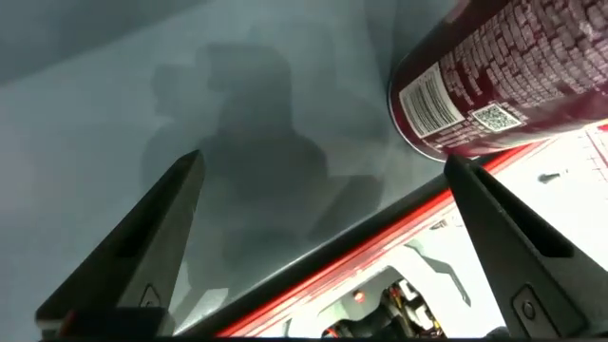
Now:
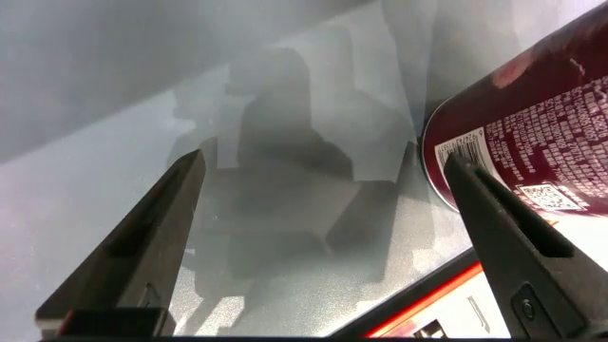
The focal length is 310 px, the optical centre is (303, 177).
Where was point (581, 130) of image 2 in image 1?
[514, 43]
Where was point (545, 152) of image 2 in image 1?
[488, 71]
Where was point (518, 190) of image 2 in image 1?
[470, 116]
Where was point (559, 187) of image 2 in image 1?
[502, 104]
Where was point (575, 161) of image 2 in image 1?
[511, 74]
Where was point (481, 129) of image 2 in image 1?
[436, 64]
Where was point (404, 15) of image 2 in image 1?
out of view
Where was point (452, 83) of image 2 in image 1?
[416, 33]
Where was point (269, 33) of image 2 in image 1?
out of view
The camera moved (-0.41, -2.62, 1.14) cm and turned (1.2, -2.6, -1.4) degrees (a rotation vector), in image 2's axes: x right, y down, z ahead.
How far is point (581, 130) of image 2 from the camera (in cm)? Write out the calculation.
In image 1: (514, 43)
Lens distortion: small
Corrected for the turn = (514, 43) rotated by (-1.2, 2.6, 1.4) degrees = (537, 52)
Shift in y = 52 - 130 = -78 px
Pixels from centre = 52 - 177 = -125 px
Depth = (focal length * move down - pixels from centre * move ahead) / shift = (310 * (-2.62) - (-125) * 1.14) / (-78) = (-812.2 - (-142.5)) / (-78) = -669.7 / (-78) = 8.6 cm
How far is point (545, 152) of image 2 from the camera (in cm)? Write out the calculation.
In image 1: (488, 71)
Lens distortion: small
Corrected for the turn = (488, 71) rotated by (-1.2, 2.6, 1.4) degrees = (509, 80)
Shift in y = 80 - 152 = -72 px
Pixels from centre = 80 - 177 = -97 px
Depth = (focal length * move down - pixels from centre * move ahead) / shift = (310 * (-2.62) - (-97) * 1.14) / (-72) = (-812.2 - (-110.58)) / (-72) = -701.62 / (-72) = 9.7 cm
